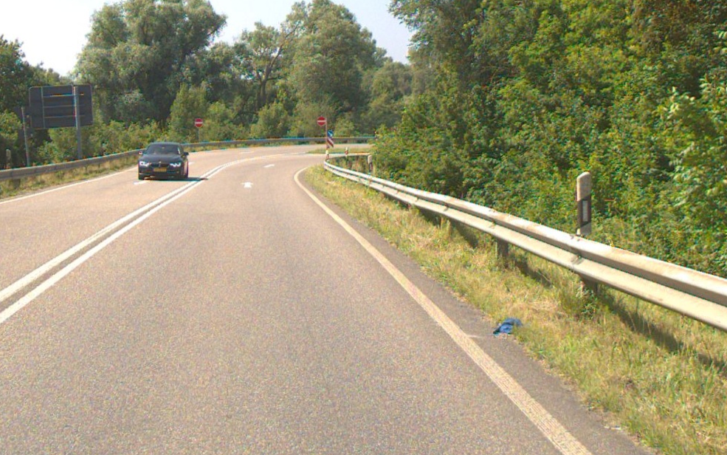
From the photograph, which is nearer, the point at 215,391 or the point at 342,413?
the point at 342,413

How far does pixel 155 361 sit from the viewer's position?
843 centimetres

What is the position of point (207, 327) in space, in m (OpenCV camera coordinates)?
(-1.30, 0.79, 9.90)

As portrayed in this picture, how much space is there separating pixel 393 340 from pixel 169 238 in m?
9.50

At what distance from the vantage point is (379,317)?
1073 centimetres

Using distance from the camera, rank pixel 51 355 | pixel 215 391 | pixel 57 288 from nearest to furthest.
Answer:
pixel 215 391 → pixel 51 355 → pixel 57 288

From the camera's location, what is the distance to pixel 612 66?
34.4 m

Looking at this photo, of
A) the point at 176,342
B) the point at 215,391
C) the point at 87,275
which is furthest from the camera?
the point at 87,275

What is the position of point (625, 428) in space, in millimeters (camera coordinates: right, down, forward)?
(1413, 1034, 6686)

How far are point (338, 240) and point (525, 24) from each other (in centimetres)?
4315

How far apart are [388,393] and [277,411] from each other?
896 mm

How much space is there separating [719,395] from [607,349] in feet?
5.15

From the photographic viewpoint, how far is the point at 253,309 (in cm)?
1099

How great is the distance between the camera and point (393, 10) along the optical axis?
2728 inches

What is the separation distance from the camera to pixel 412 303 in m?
11.5

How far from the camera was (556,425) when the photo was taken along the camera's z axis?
679 cm

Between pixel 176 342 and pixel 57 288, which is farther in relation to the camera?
pixel 57 288

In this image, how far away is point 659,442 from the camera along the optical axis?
6.32 metres

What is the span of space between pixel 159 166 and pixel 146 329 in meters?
37.4

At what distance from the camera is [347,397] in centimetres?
729

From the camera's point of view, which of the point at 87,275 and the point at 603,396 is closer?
the point at 603,396

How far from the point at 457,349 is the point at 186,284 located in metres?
4.54

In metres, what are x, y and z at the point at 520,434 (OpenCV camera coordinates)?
(0.83, 1.04, 6.49)
